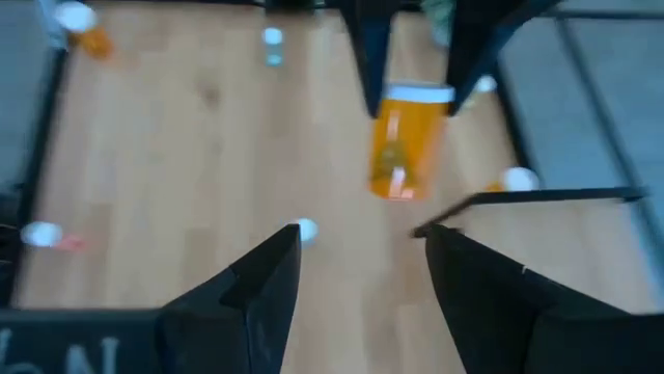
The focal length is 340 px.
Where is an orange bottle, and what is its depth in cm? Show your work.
Location: (409, 125)
Edge pixels: (390, 198), (420, 84)
Span in the image = √((420 - 390)² + (198 - 84)²) = 118 px
Real span ≈ 6.9 cm
Distance from the camera = focal length · real span / span in the image = 340 · 6.9 / 118 = 19.9 cm
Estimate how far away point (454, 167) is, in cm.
54.3
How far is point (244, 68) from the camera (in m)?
0.559
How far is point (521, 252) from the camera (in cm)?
34.8
